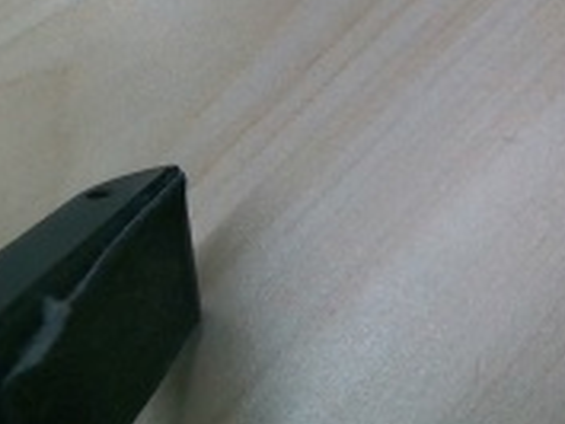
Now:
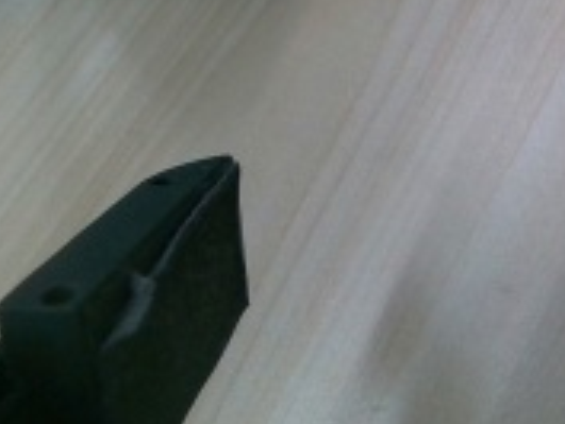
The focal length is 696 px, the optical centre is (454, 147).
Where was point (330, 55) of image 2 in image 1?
out of view
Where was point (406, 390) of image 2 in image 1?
[548, 136]
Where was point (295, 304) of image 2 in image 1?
[428, 24]
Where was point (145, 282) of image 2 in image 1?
on the gripper
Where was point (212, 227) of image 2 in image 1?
on the gripper
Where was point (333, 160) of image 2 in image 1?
out of view
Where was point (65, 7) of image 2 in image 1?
out of view
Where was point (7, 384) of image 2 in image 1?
on the gripper
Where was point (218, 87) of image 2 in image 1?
out of view
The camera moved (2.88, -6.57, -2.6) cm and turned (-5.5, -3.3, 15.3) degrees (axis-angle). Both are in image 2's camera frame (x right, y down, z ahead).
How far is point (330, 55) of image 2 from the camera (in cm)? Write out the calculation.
Match in image 1: out of view, so can't triangulate
Depth by eye: about 16.5 cm
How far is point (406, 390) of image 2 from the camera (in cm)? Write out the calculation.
Match in image 1: (548, 136)
Lens distortion: small
Without the rotation = (548, 136) rotated by (5.5, 3.3, -15.3) degrees = (574, 39)
Disparity in y = 39 - 390 = -351 px
Pixels from centre = 39 - 147 = -108 px
Depth = (focal length * move down - pixels from centre * move ahead) / disparity = (696 * (-6.57) - (-108) * (-2.6)) / (-351) = (-4572.72 - 280.8) / (-351) = -4853.52 / (-351) = 13.8 cm
